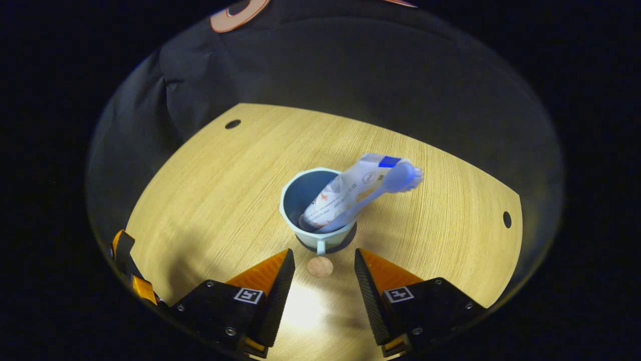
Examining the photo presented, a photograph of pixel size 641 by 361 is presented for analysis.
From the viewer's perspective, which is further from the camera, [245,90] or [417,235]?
[245,90]

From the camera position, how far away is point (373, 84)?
10.00 inches

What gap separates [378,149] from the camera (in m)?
0.34

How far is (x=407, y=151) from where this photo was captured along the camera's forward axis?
13.05 inches

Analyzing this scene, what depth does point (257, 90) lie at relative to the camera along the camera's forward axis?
38.4cm

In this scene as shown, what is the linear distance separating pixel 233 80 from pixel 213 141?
9.39 inches

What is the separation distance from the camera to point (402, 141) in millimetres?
345

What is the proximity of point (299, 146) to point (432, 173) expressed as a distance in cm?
30.8

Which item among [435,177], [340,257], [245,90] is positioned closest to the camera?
[340,257]

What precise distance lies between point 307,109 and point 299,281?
451mm

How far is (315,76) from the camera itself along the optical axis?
28.7 cm

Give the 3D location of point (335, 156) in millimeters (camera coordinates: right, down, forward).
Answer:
(29, -66, 325)

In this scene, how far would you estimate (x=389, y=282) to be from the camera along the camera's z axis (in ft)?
0.28

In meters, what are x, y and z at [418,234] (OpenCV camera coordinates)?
(0.167, 0.097, 0.229)

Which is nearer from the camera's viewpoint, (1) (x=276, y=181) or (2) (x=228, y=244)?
(2) (x=228, y=244)

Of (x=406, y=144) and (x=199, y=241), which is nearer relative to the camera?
(x=199, y=241)

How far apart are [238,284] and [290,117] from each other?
44.9cm

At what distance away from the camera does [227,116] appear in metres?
0.46

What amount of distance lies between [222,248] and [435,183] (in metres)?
0.43

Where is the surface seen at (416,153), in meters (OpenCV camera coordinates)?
(0.226, -0.084, 0.328)

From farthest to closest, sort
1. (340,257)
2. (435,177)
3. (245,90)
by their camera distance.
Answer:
1. (245,90)
2. (435,177)
3. (340,257)

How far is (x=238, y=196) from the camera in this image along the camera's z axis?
10.90 inches

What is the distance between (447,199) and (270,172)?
14.62 inches
